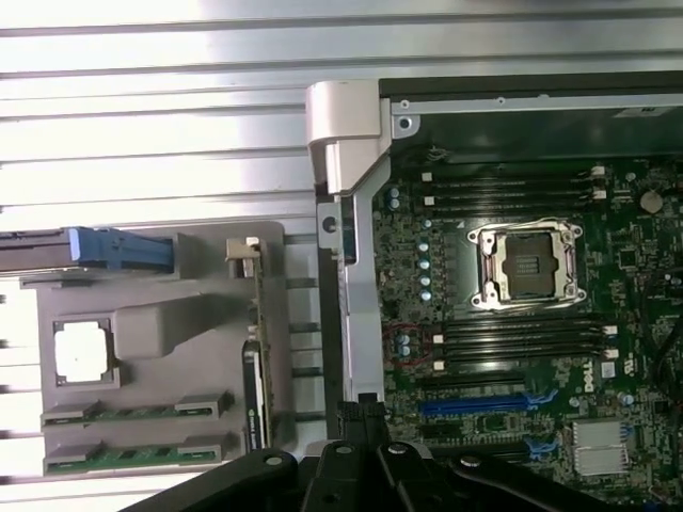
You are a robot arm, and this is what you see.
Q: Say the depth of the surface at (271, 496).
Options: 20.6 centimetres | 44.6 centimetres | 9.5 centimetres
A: 9.5 centimetres
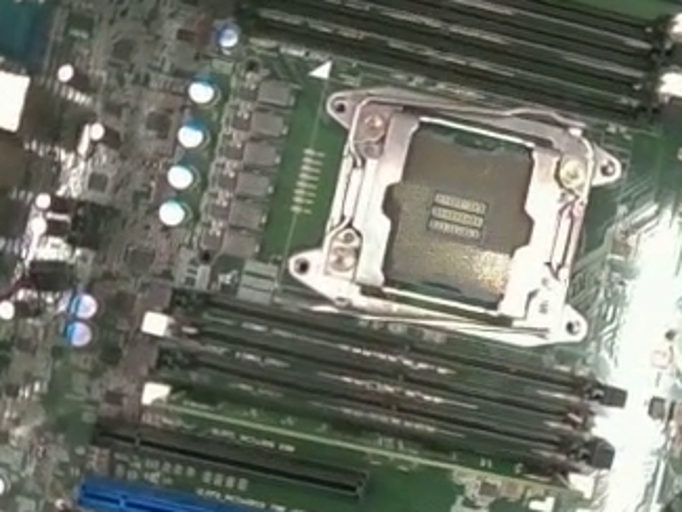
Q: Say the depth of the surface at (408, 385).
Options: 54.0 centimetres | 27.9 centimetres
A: 27.9 centimetres
